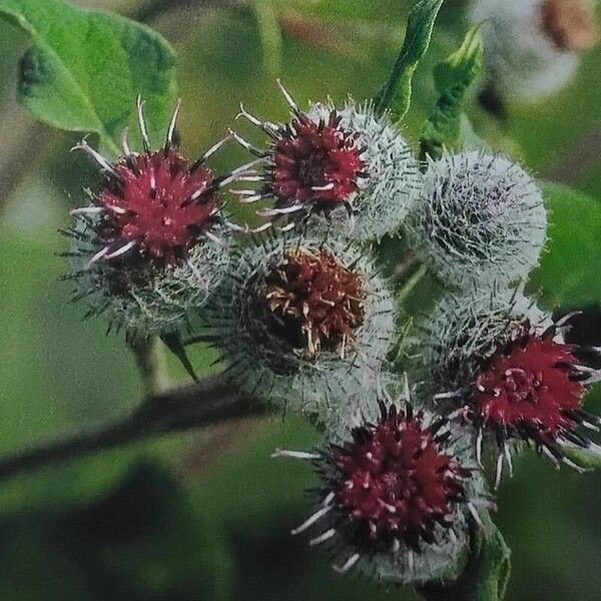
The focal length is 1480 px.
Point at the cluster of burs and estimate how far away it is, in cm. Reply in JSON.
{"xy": [350, 315], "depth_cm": 18.0}
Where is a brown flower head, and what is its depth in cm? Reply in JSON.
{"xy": [315, 302], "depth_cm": 17.8}
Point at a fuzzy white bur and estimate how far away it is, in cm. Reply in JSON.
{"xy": [276, 353], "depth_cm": 18.3}
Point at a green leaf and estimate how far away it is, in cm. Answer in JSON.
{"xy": [453, 96], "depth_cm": 21.1}
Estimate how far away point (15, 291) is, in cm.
24.4
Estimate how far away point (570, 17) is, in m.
0.25
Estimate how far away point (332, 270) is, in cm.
18.0
